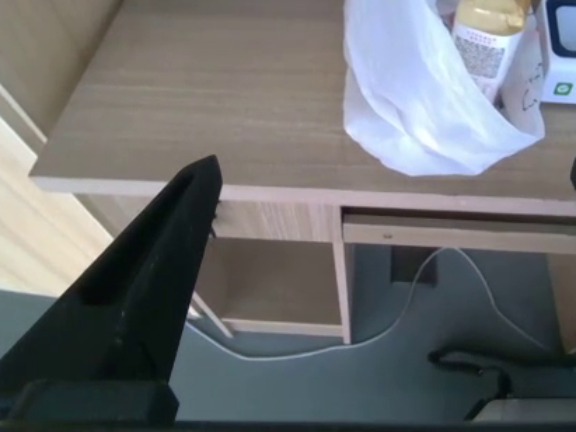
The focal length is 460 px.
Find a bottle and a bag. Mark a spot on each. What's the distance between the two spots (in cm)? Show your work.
Bottle: pixel (496, 2), depth ≈ 37.9 cm
Bag: pixel (422, 118), depth ≈ 39.5 cm
Gap across the image ≈ 11.1 cm
Depth gap = 39.5 - 37.9 = 1.6 cm
Straight-line distance = sqrt(gap across the image^2 + depth gap^2) = sqrt(11.1^2 + 1.6^2) = 11.2 cm
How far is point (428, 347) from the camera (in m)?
1.029
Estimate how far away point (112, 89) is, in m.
0.521
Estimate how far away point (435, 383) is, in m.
0.987
